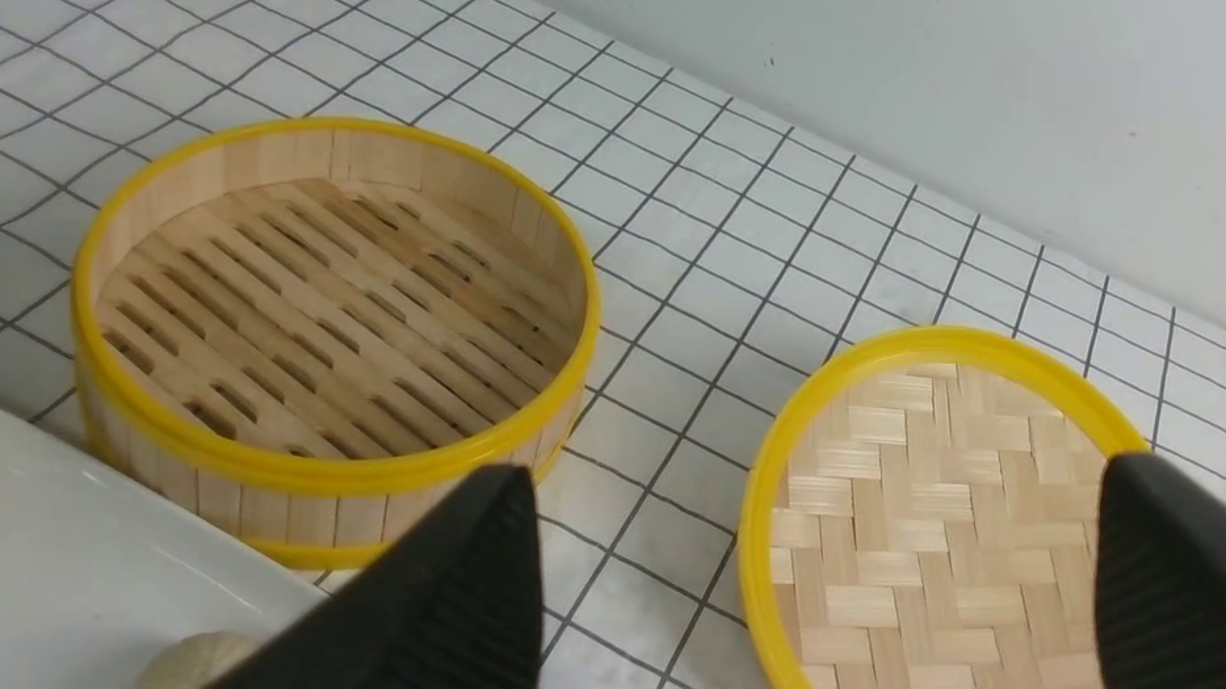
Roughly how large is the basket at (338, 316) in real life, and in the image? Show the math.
Physical span ≈ 22.8 cm
Edges: (109, 202), (554, 455)
Span in the image = √((554 − 109)² + (455 − 202)²) = 512 px
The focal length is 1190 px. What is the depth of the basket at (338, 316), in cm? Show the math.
Distance = focal length × physical span ÷ span in the image = 1190 × 22.8 ÷ 512 = 53.0 cm
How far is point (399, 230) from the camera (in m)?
0.62
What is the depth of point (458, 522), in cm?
10.0
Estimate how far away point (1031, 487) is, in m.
0.59
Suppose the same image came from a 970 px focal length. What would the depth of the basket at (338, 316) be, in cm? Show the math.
Distance = focal length × physical span ÷ span in the image = 970 × 22.8 ÷ 512 = 43.2 cm
